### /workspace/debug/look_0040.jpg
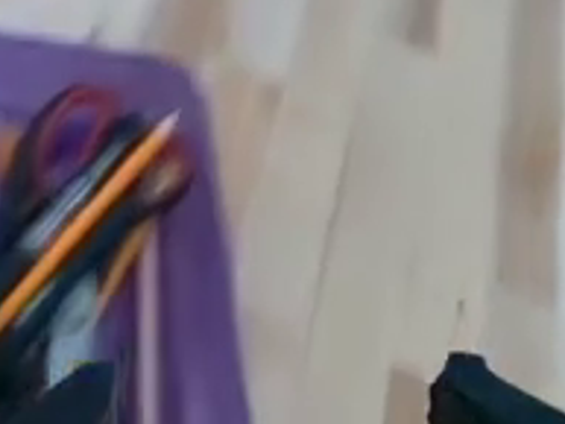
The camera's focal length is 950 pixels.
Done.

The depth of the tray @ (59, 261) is 37.0cm.
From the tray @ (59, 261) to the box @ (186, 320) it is 6.5cm.
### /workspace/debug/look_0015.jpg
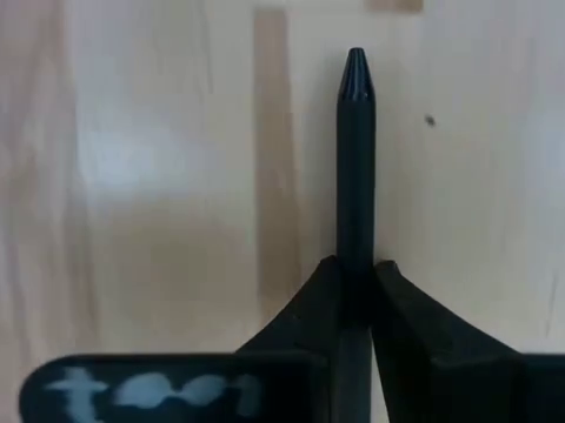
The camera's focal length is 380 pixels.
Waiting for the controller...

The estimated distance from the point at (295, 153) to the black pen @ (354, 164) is 1.2cm.
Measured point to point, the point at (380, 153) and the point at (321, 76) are 1.9cm apart.
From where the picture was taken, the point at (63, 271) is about 8.2cm away.
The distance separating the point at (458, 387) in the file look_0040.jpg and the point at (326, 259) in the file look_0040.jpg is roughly 37.1cm.
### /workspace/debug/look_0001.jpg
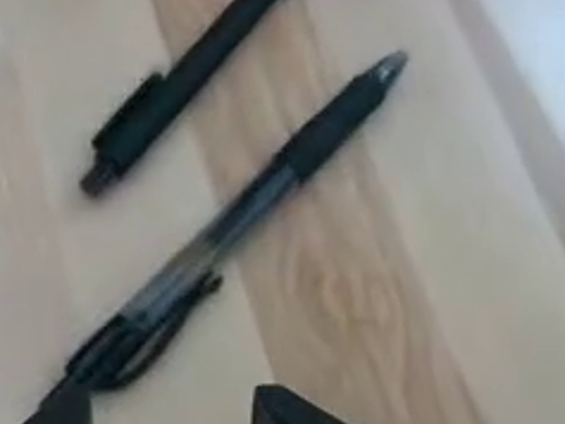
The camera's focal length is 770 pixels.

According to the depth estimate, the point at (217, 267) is 19.7cm from the camera.
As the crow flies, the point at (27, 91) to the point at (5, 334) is 6.9cm.
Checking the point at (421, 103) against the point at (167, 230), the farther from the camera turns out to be the point at (421, 103).
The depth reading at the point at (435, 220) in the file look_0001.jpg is 22.2cm.
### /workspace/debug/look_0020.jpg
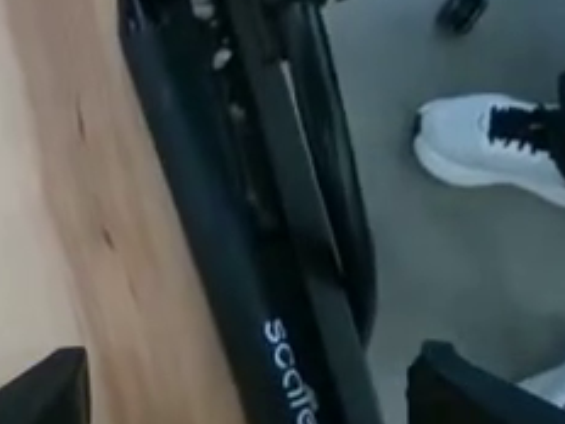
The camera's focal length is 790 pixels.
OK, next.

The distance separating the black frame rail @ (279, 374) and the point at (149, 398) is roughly 2.0cm.
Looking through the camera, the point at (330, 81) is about 11.8cm away.
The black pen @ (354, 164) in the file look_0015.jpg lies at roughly 7.7cm from the camera.
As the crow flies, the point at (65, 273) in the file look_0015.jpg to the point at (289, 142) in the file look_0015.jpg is 5.3cm.
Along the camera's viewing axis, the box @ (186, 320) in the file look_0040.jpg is 40.7cm out.
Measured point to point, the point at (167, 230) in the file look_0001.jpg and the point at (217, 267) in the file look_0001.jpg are 1.6cm apart.
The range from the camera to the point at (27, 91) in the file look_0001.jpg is 20.5cm.
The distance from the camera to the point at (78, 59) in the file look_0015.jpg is 7.9cm.
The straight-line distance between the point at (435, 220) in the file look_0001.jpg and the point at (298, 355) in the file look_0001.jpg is 5.6cm.
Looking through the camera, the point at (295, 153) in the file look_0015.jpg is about 7.8cm away.
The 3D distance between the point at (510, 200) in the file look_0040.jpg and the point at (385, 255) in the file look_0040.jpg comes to 10.3cm.
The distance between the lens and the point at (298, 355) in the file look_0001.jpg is 19.5cm.
